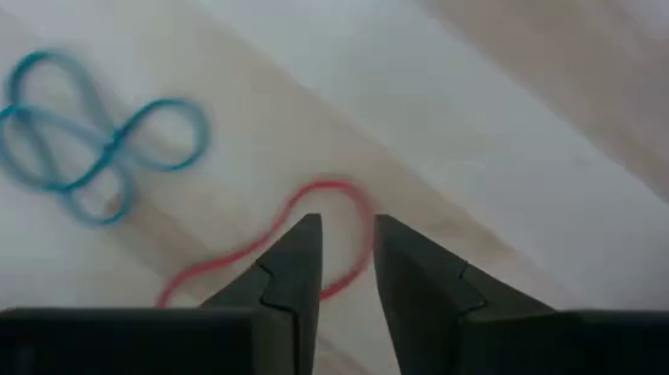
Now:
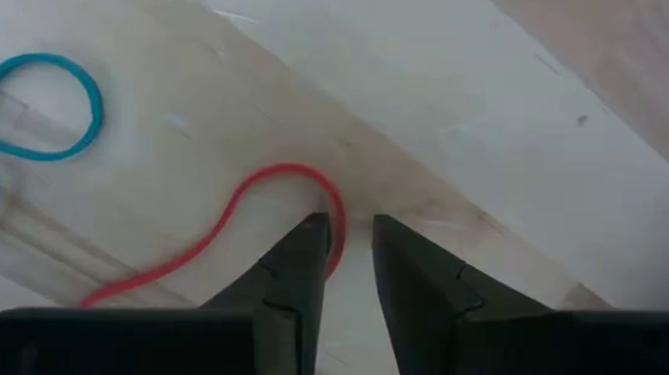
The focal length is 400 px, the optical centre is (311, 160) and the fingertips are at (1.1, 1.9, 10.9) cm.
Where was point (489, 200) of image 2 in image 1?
[495, 221]
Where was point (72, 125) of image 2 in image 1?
[185, 147]
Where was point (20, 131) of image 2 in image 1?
[153, 149]
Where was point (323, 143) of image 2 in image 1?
[356, 168]
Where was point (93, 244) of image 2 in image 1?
[192, 233]
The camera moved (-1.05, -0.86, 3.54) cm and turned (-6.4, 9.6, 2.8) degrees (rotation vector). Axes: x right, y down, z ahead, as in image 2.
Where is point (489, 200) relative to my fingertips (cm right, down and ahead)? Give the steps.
In image 1: (495, 221)
Lens distortion: small
Corrected for the turn = (495, 221) rotated by (6.4, -9.6, -2.8) degrees = (419, 167)
Parallax in x = 419 − 489 = -70 px
Pixels from centre = 419 − 311 = 108 px
Depth = (focal length × move right − pixels from centre × move ahead) / parallax = (400 × (-1.05) − 108 × 3.54) / (-70) = (-420 − 382.32) / (-70) = -802.32 / (-70) = 11.5 cm
Right of the camera = (x − centre x) × depth / focal length = (489 − 311) × 11.5 / 400 = 5.1 cm
Down from the camera = (y − centre y) × depth / focal length = (200 − 160) × 11.5 / 400 = 1.1 cm
Offset = (right, down, depth) − fingertips = (5.1, 1.1, 11.5) − (1.1, 1.9, 10.9) = (4.0, -0.8, 0.6) cm
Between the fingers? maybe
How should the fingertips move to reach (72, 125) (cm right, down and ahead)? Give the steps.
In image 1: (185, 147)
Lens distortion: small
Corrected for the turn = (185, 147) rotated by (6.4, -9.6, -2.8) degrees = (103, 108)
Parallax in x = 103 − 72 = 31 px
Pixels from centre = 103 − 311 = -208 px
Depth = (focal length × move right − pixels from centre × move ahead) / parallax = (400 × (-1.05) − (-208) × 3.54) / 31 = (-420 − (-736.32)) / 31 = 316.32 / 31 = 10.2 cm
Right of the camera = (x − centre x) × depth / focal length = (72 − 311) × 10.2 / 400 = -6.1 cm
Down from the camera = (y − centre y) × depth / focal length = (125 − 160) × 10.2 / 400 = -0.9 cm
Offset = (right, down, depth) − fingertips = (-6.1, -0.9, 10.2) − (1.1, 1.9, 10.9) = (-7.2, -2.8, -0.7) cm
Between the fingers? no
